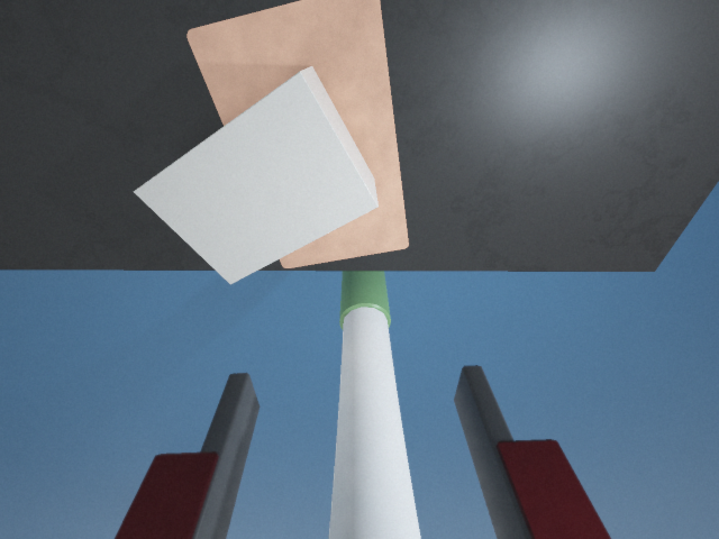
What's the as-the-crow-flies distance from the point at column 542, row 318 to the box at column 265, row 181? In metres, please. Digits only. 1.47
Find the distance between the box at column 265, row 181 and the camera. In metres, please. Digits only. 0.32
Estimate the true distance between the point at column 434, row 336 and the point at column 495, row 304. In metres, please. Digits only. 0.31
depth from camera for the point at column 495, row 304
In metres, please. Digits only. 1.36
Depth of the point at column 434, row 336 from the viewer? In metres, please. Digits only. 1.47
Depth estimate for the point at column 542, row 318, please. In metres, please. Digits only. 1.41
What's nearer the camera in this picture, the point at column 573, row 34 or the point at column 679, row 275? point at column 573, row 34
How far from the camera would you say the point at column 498, row 279 is? In metres, please. Digits only. 1.28
